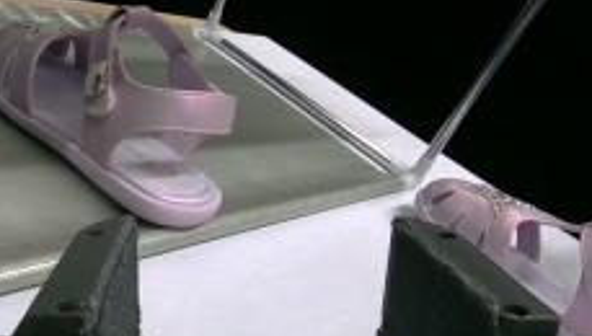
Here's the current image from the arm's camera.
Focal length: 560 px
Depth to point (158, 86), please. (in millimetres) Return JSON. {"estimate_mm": 406}
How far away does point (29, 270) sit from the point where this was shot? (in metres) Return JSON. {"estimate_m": 0.191}
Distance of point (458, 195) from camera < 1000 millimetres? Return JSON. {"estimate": true}
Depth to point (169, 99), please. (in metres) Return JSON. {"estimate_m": 0.230}
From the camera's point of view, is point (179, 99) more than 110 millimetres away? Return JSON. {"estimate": true}
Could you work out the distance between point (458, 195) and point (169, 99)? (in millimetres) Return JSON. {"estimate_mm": 231}
